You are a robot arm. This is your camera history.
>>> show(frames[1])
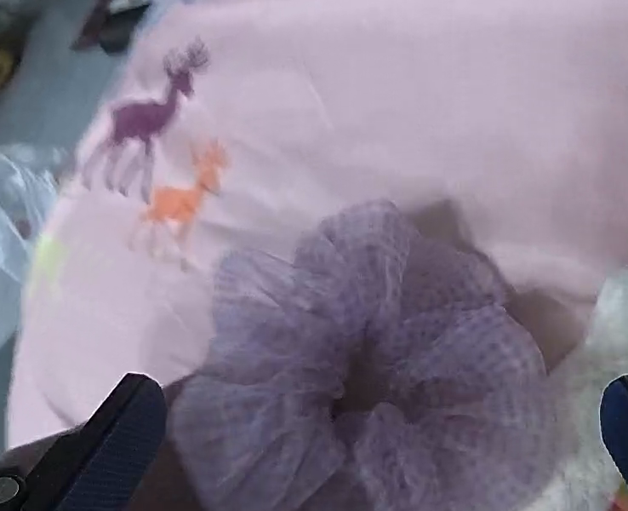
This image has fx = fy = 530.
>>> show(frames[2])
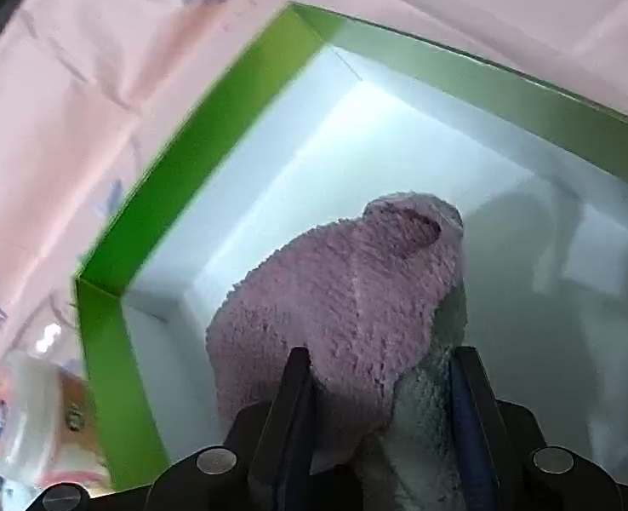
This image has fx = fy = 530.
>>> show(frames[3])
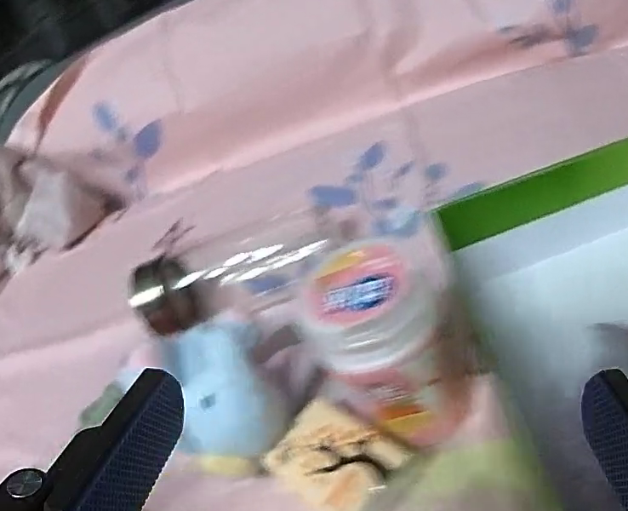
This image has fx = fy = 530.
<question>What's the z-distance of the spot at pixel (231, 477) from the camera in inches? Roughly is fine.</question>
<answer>Around 12 inches.</answer>
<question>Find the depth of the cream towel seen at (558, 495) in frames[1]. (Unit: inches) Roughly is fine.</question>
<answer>Around 6 inches.</answer>
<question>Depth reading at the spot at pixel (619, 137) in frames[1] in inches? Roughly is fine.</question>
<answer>Around 7 inches.</answer>
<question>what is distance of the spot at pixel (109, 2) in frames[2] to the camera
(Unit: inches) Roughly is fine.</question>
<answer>Around 20 inches.</answer>
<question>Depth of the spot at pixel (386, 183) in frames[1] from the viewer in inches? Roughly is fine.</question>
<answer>Around 9 inches.</answer>
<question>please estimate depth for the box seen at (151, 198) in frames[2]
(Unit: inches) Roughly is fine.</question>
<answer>Around 11 inches.</answer>
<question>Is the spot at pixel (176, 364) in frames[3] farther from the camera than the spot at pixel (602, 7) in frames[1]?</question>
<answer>Yes.</answer>
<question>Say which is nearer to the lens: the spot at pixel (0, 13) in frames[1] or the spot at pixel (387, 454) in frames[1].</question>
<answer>The spot at pixel (387, 454) in frames[1].</answer>
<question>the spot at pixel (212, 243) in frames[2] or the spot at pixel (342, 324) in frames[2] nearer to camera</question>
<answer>The spot at pixel (342, 324) in frames[2].</answer>
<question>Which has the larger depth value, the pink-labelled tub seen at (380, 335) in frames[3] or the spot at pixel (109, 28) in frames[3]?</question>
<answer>The spot at pixel (109, 28) in frames[3].</answer>
